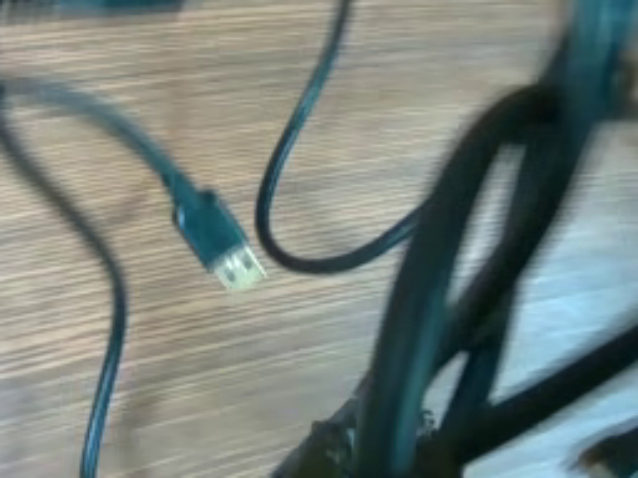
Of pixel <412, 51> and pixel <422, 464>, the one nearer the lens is pixel <422, 464>.
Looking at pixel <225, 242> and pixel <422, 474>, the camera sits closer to pixel <422, 474>.
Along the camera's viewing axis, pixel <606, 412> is 408 mm out.
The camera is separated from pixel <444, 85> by 397 mm.
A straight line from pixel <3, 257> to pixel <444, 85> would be 215 mm long.
